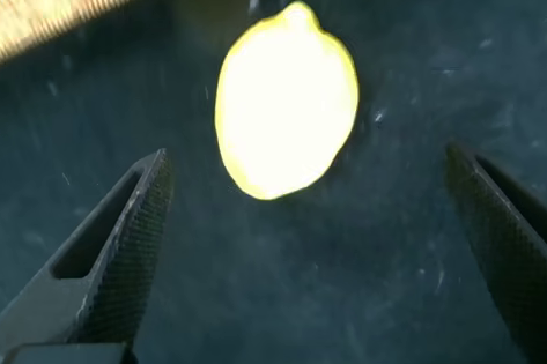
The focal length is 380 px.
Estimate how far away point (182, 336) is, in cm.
23.8
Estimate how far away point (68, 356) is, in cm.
6.1
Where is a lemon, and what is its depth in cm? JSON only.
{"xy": [286, 99], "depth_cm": 15.3}
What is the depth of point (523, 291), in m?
0.08
